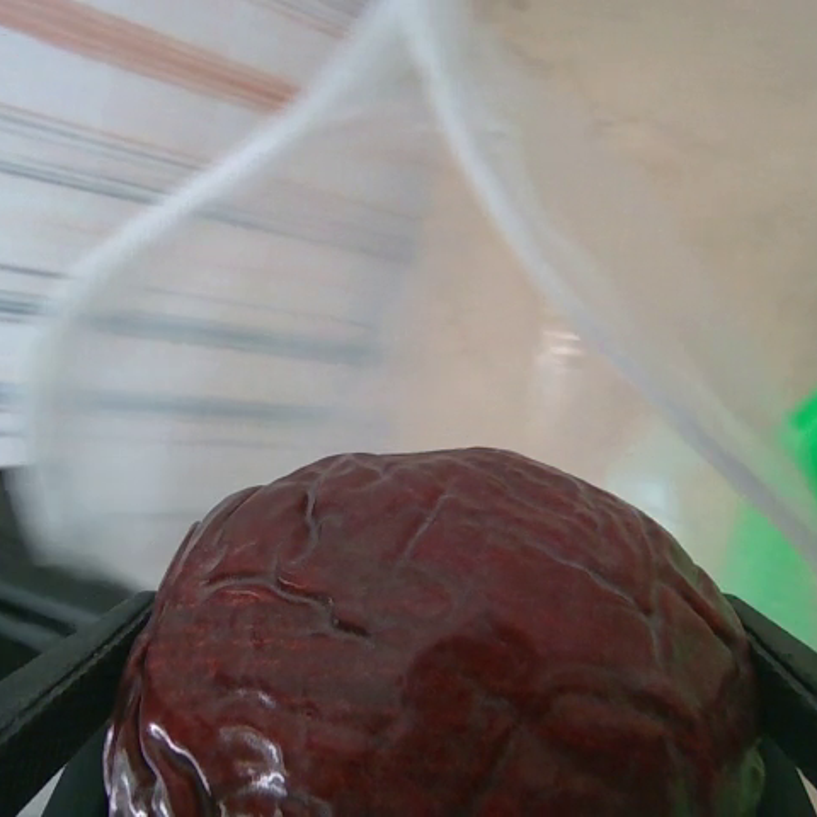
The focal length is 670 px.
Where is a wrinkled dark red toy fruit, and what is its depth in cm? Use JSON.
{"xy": [445, 634], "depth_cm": 7.2}
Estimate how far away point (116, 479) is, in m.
0.62
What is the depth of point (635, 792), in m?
0.07
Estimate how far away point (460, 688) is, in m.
0.07
